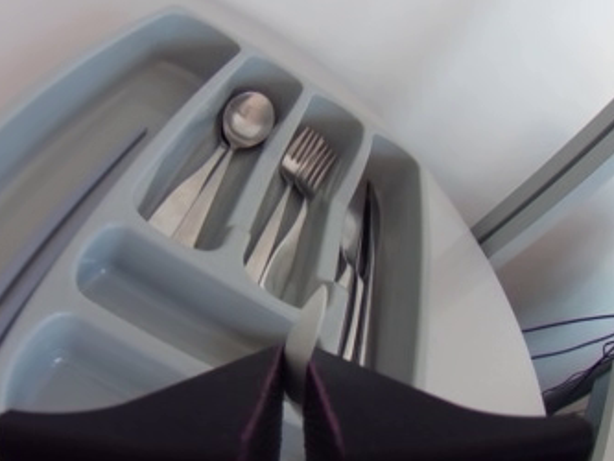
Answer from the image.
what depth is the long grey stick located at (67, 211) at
8.5 in
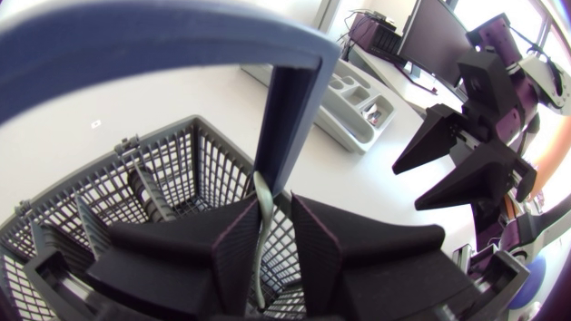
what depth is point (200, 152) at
7.1 in
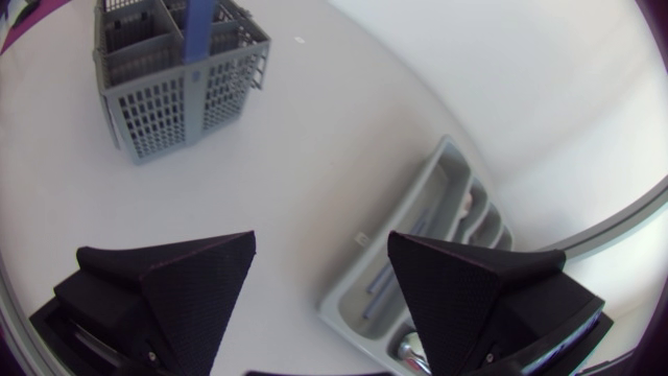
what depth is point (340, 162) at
12.5 in
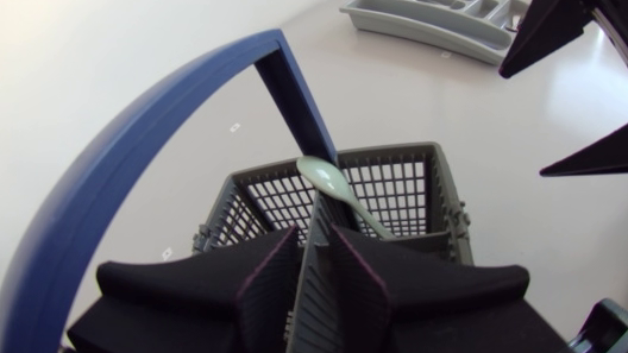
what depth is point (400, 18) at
15.3 in
